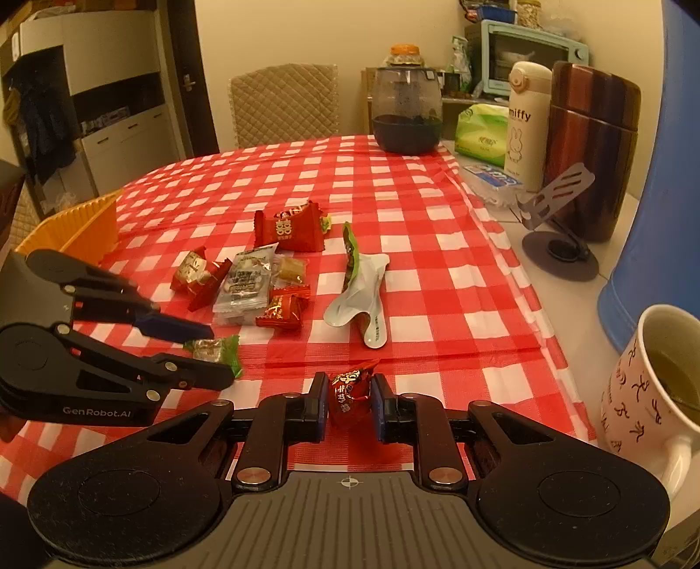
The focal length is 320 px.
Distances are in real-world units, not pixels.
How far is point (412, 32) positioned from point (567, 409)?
1.49m

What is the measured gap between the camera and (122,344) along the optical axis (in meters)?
0.23

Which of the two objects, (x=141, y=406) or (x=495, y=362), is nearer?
(x=141, y=406)

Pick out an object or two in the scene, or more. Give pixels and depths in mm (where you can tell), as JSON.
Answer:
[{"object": "orange bin", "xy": [70, 223]}, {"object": "red candy", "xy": [349, 394], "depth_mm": 131}]

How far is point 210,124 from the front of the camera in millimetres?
2765

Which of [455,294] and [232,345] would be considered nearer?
[232,345]

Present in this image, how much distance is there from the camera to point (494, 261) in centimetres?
27.5

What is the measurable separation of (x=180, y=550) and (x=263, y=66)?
1611 mm

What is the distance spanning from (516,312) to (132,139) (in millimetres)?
3072

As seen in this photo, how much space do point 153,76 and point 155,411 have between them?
352.3 cm

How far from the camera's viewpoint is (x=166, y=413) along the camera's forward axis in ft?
0.60

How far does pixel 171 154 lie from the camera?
2.71m

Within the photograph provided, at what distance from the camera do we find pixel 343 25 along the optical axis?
3.351ft

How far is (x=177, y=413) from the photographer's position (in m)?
0.18

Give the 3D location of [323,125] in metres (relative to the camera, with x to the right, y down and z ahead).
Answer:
(-0.097, -0.688, 1.140)

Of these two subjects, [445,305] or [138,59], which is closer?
[445,305]

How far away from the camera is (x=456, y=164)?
0.47 metres

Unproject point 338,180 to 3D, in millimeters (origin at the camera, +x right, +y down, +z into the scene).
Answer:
(-15, -175, 451)
